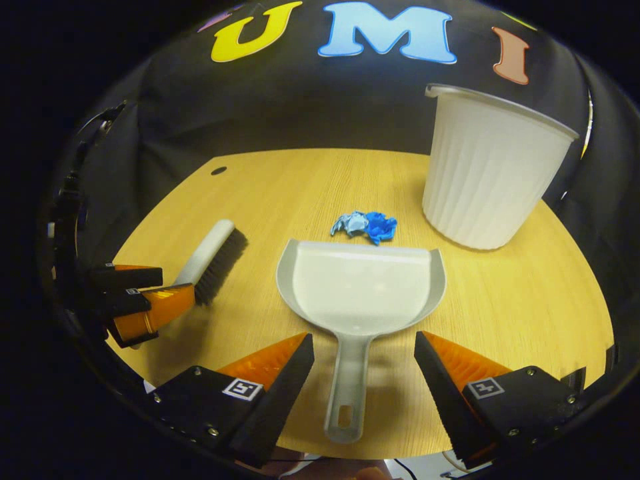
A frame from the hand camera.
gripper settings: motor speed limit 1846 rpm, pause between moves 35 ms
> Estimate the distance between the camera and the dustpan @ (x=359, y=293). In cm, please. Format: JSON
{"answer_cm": 24.4}
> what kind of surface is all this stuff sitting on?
it's on a light wooden table with a dark backdrop behind it.
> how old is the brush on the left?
i can't tell the brush's age from a photo.
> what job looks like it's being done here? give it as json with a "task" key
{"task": "sweeping up crumpled blue scraps with a brush and dustpan"}
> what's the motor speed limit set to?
1846 rpm
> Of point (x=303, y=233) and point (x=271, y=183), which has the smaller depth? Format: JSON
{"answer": "point (x=303, y=233)"}
